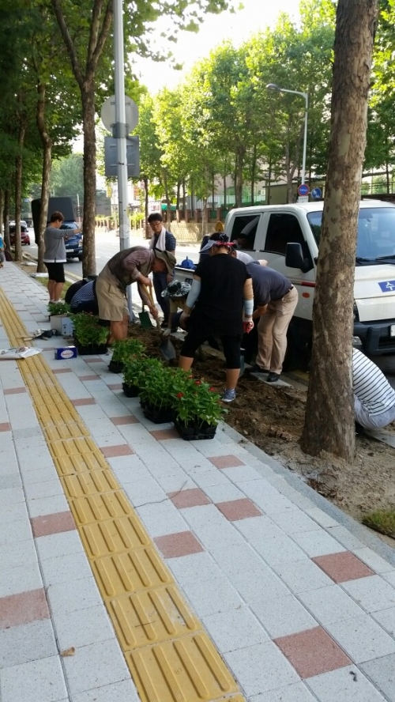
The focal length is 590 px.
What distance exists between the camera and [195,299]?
5.73 metres

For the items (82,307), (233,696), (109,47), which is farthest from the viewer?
(109,47)

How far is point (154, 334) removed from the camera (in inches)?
369

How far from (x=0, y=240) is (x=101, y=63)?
391 inches

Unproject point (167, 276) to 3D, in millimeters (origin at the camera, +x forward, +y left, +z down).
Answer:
(8609, 430, -1083)

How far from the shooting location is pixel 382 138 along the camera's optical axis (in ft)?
96.3

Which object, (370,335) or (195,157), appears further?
(195,157)

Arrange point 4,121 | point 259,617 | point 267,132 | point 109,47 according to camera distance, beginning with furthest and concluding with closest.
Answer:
point 267,132 → point 4,121 → point 109,47 → point 259,617

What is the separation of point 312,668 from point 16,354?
624 cm

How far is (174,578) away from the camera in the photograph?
2.93 m

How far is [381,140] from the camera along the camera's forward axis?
29.5 metres

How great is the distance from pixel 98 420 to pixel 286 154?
3124 centimetres

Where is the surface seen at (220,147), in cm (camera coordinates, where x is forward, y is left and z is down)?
(3666, -139, -1256)

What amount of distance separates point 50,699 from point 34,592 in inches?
27.7

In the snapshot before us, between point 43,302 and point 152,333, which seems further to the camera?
point 43,302

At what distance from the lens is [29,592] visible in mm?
2830

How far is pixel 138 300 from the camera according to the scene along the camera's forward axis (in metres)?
14.1

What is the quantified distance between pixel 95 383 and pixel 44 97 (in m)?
15.2

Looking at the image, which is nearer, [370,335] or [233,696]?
[233,696]

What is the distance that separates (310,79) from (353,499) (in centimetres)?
3128

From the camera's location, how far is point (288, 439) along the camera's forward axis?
4.91 metres

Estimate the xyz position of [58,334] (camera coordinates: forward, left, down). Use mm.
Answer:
(9305, 2186, -266)

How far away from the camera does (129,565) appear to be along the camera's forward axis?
9.95ft
